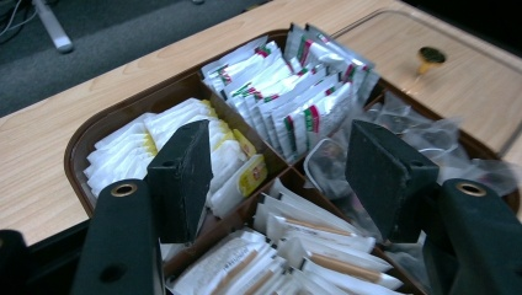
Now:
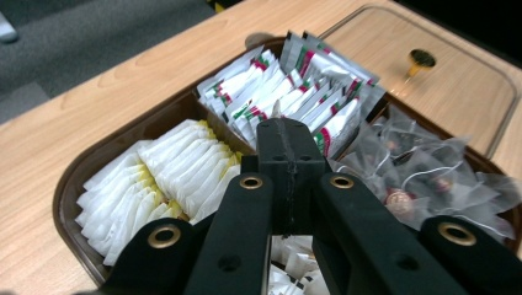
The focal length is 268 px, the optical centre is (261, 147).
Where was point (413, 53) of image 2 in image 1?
[421, 50]
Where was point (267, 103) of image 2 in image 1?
[265, 86]
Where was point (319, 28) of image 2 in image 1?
[332, 30]
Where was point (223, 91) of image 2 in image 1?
[225, 73]
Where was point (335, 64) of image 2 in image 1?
[333, 52]
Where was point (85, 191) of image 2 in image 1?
[95, 149]
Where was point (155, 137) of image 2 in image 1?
[161, 110]
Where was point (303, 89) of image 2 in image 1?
[300, 74]
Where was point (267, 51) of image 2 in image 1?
[272, 42]
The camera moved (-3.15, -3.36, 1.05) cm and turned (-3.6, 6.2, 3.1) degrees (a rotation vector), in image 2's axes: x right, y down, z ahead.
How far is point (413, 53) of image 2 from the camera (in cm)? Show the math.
Match in image 1: (421, 50)
Lens distortion: small
With the camera's turn undone = (421, 50) rotated by (3.6, -6.2, -3.1) degrees = (382, 29)
Shift in x = 382 - 413 = -31 px
Pixels from centre = 382 - 261 = 121 px
Depth = (focal length · move right - pixels from centre · move ahead) / shift = (268 · (-3.15) - 121 · 1.05) / (-31) = (-844.2 - 127.05) / (-31) = -971.25 / (-31) = 31.3 cm
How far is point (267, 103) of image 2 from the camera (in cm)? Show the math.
Match in image 1: (265, 86)
Lens distortion: small
With the camera's turn undone = (265, 86) rotated by (3.6, -6.2, -3.1) degrees = (232, 68)
Shift in x = 232 - 267 = -35 px
Pixels from centre = 232 - 261 = -29 px
Depth = (focal length · move right - pixels from centre · move ahead) / shift = (268 · (-3.15) - (-29) · 1.05) / (-35) = (-844.2 - (-30.45)) / (-35) = -813.75 / (-35) = 23.2 cm
